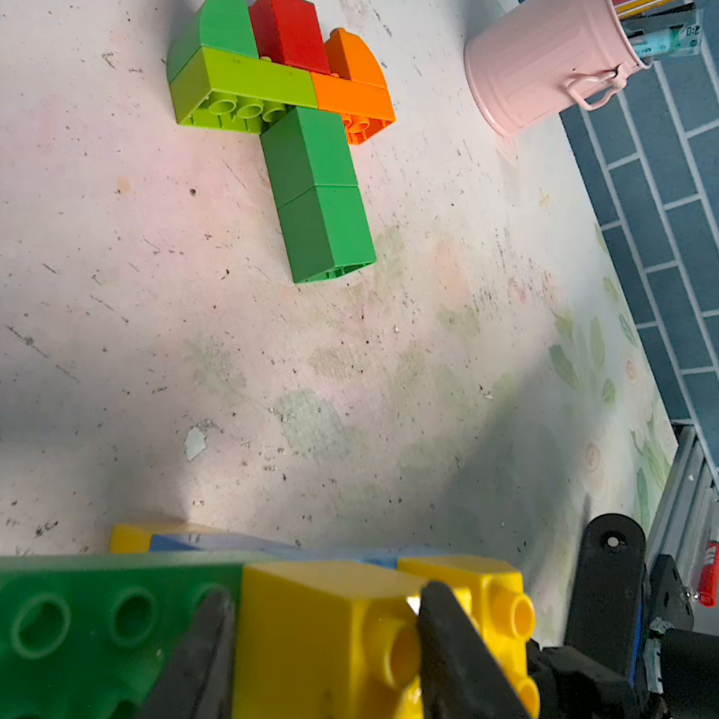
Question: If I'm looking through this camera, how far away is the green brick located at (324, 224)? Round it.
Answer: 26 centimeters

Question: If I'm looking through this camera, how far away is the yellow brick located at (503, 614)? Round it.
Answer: 11 centimeters

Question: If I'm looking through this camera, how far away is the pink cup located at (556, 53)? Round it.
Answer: 41 centimeters

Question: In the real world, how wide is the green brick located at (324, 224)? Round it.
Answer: 4 centimeters

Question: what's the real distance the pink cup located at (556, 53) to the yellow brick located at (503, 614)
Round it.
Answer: 41 centimeters

